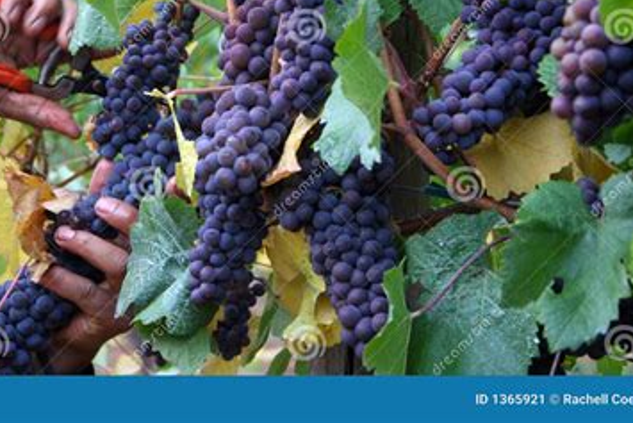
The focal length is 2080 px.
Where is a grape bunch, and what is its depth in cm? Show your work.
Location: (346, 238)
Edges: (316, 157), (362, 350)
Span in the image = √((362 − 316)² + (350 − 157)²) = 198 px
Real span ≈ 14.1 cm
Depth = focal length × real span / span in the image = 2080 × 14.1 / 198 = 148.1 cm
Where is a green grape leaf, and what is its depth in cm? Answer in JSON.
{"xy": [355, 95], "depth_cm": 139.0}
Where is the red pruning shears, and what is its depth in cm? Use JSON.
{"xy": [15, 74], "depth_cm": 181.0}
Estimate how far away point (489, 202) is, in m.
1.492
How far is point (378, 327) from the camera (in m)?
1.440
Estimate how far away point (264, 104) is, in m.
1.506
